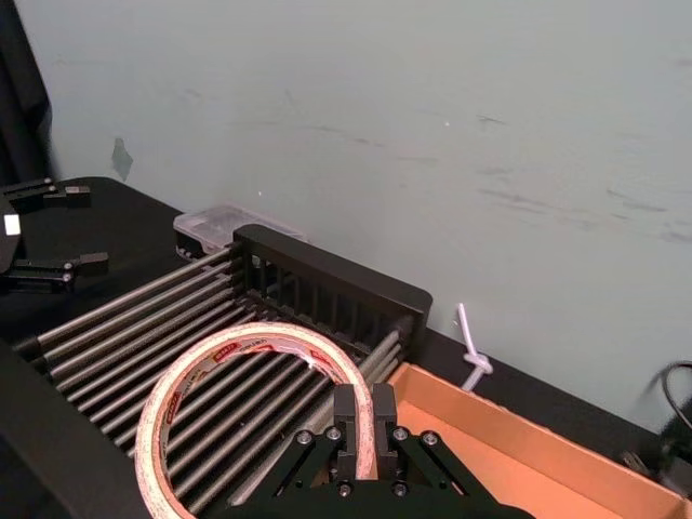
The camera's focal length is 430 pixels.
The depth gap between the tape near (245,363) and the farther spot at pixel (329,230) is 137 millimetres.
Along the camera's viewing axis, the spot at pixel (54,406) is 231 millimetres out.
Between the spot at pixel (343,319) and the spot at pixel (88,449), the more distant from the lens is the spot at pixel (343,319).
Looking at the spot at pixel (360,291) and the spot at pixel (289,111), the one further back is the spot at pixel (289,111).
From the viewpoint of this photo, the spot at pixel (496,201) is 372 millimetres away.
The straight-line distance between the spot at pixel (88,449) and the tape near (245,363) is 165 millimetres.
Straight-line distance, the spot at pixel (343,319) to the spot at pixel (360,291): 60 millimetres.
